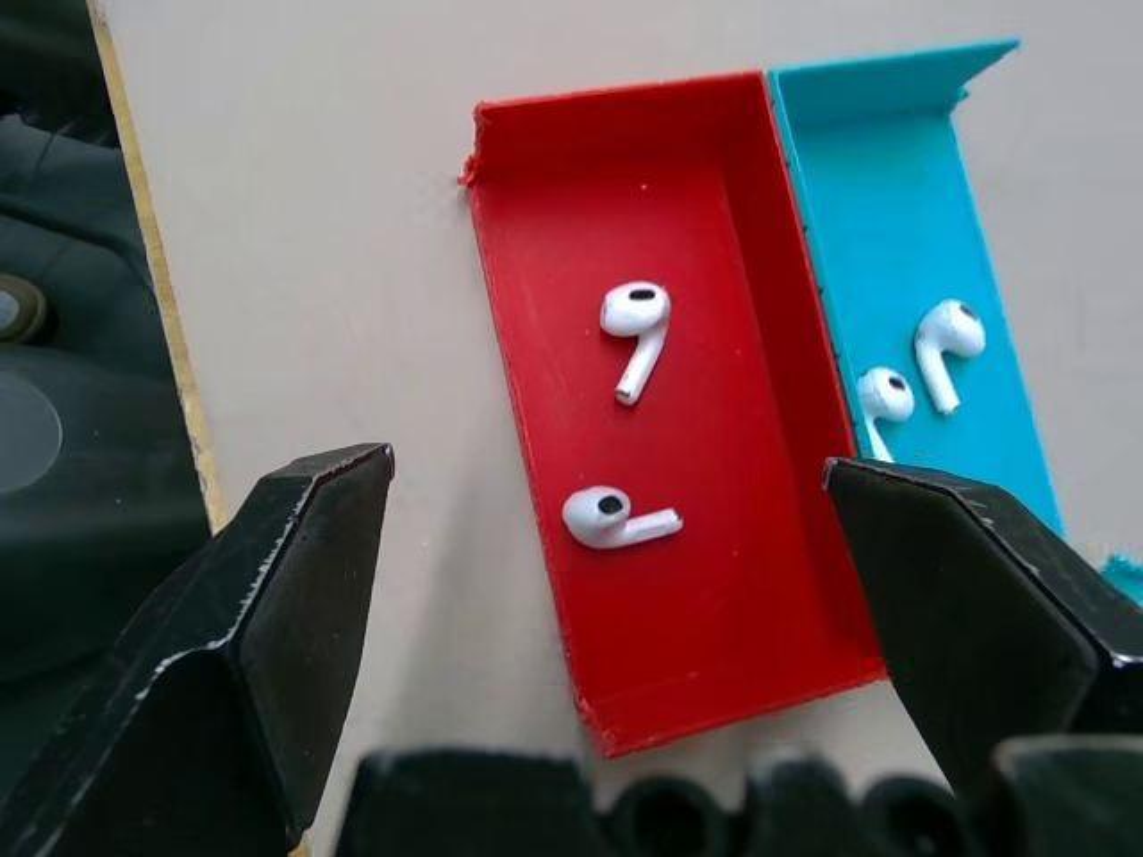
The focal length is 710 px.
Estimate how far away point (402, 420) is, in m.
0.177
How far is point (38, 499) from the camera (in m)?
0.288
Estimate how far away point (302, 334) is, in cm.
17.7
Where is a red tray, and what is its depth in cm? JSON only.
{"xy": [727, 620], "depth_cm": 17.7}
